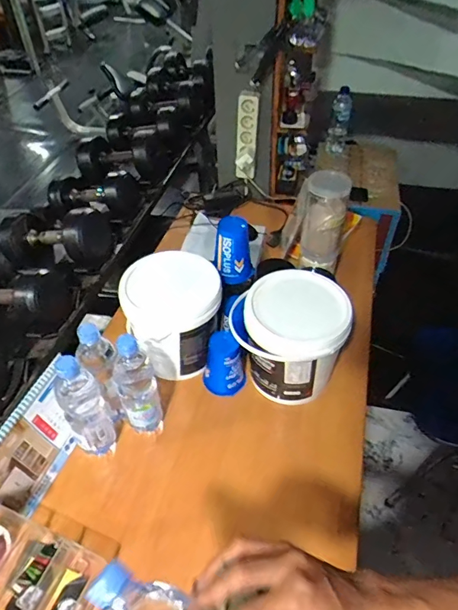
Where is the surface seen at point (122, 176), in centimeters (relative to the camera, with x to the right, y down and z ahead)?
(-31.0, -37.4, 127.4)

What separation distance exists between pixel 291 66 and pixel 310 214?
2.470 ft

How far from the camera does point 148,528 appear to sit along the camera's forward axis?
71.8 centimetres

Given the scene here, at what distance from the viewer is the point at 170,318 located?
807 mm

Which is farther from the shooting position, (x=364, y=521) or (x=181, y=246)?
(x=364, y=521)

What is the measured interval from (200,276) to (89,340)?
244 millimetres

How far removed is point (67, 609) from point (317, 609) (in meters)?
0.488

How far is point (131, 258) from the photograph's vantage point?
5.008 feet

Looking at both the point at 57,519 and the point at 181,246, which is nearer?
the point at 57,519

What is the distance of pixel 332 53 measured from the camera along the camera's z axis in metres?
2.105

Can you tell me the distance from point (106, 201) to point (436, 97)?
1663 millimetres

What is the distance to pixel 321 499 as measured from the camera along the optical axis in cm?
74.9

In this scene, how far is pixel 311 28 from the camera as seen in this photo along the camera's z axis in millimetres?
1358

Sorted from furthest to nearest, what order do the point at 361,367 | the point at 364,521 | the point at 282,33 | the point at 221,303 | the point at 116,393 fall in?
the point at 364,521 > the point at 282,33 > the point at 361,367 > the point at 221,303 > the point at 116,393

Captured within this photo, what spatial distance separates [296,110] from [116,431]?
4.069 ft

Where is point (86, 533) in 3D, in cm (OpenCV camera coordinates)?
(-23.4, 37.6, 72.2)

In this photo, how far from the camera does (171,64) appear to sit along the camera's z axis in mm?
2422

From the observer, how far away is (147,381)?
2.561 feet

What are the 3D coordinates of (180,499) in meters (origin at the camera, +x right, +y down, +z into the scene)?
(-0.082, 0.327, 0.735)

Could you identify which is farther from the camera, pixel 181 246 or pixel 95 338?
pixel 181 246

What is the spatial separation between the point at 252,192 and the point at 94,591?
135.9 cm

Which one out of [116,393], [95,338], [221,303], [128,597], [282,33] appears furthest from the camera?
[282,33]

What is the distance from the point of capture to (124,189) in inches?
50.83
